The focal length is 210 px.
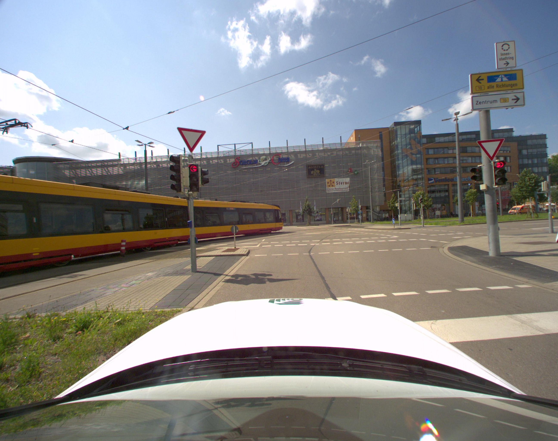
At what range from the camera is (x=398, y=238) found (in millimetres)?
13408

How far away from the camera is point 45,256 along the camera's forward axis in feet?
25.1

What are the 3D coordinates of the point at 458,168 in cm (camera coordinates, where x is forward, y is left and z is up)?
(2374, -1999, 566)

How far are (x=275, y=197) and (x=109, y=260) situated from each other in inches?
2125

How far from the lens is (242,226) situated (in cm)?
1981

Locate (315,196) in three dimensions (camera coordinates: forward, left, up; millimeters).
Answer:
(61537, -9567, 6565)

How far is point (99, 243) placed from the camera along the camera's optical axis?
9.43m

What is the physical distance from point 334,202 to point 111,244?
5675 centimetres

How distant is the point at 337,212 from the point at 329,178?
414 inches

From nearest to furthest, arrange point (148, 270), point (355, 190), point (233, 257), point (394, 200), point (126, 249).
point (148, 270) < point (233, 257) < point (126, 249) < point (394, 200) < point (355, 190)

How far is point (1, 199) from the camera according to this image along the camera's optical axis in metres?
6.77

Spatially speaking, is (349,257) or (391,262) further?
(349,257)

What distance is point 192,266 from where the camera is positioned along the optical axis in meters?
7.09

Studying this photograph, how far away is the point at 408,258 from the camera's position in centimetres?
741

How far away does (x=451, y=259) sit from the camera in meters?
7.22

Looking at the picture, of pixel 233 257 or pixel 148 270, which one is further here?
pixel 233 257

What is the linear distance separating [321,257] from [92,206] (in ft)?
34.7

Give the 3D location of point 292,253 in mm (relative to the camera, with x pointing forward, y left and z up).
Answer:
(9218, -416, -1488)

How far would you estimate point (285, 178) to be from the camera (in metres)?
71.0

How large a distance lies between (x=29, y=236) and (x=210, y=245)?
7.58m

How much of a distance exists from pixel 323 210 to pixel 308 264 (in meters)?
56.4

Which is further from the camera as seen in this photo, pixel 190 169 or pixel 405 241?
pixel 405 241

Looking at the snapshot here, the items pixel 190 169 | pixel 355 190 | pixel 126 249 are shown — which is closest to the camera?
pixel 190 169
